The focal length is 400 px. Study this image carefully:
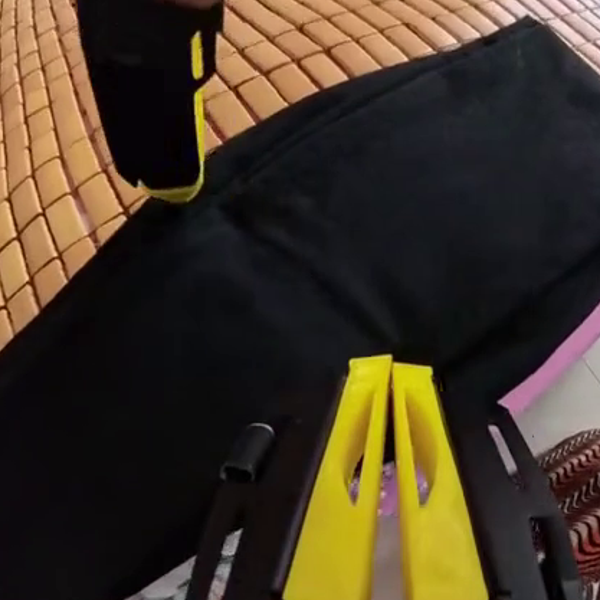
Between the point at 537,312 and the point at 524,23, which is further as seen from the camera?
the point at 524,23

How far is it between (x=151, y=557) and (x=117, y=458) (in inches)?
2.11

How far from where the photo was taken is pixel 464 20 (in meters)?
0.279

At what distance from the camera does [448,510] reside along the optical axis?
6.7 centimetres

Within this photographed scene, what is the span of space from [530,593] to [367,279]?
0.170m

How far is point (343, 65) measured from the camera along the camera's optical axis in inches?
10.45

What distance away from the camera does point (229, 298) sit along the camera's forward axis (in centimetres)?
21.0

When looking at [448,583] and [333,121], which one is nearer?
[448,583]

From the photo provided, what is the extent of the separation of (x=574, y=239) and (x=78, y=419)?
29.9 centimetres

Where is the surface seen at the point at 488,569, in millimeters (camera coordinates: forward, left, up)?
(54, -31, -46)

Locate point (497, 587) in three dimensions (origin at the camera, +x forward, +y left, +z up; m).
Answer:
(0.050, -0.031, -0.048)

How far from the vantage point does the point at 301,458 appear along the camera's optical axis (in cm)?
8.4

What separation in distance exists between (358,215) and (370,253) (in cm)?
2.4

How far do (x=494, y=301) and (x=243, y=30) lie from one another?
28.4 centimetres

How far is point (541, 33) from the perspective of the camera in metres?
0.264

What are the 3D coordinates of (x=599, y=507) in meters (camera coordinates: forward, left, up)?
(0.308, -0.309, -0.216)

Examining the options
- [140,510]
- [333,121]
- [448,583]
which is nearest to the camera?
[448,583]

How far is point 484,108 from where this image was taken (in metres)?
0.230

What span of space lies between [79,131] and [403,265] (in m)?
0.255

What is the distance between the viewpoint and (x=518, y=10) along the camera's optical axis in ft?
0.922

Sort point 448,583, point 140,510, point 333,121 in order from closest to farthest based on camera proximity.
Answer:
point 448,583
point 140,510
point 333,121

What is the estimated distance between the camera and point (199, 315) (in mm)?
209

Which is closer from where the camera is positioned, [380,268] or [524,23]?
[380,268]
